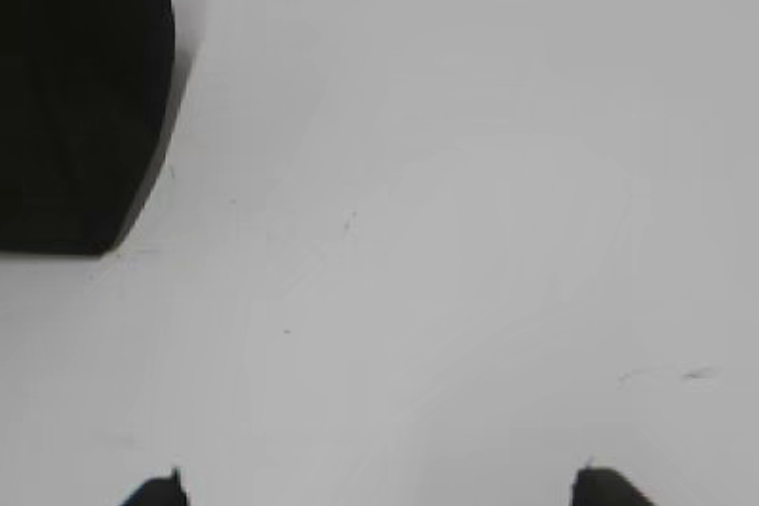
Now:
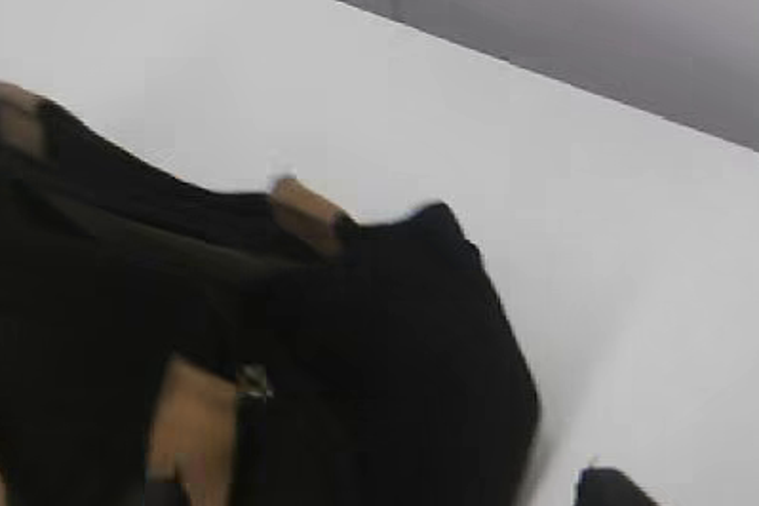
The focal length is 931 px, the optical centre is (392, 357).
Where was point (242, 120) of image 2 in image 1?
out of view
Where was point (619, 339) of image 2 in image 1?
out of view
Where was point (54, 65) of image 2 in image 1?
out of view
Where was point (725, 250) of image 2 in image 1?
out of view
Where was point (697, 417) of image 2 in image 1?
[392, 5]
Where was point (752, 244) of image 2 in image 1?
out of view
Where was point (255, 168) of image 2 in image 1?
out of view
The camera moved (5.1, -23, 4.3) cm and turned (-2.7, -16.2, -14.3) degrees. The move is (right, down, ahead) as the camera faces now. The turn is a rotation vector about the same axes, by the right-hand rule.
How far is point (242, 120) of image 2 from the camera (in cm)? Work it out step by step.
Same point in image 1: out of view, so can't triangulate
Depth ~ 60.7 cm
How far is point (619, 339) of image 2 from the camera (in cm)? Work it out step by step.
Same point in image 1: out of view, so can't triangulate
Depth ~ 48.4 cm
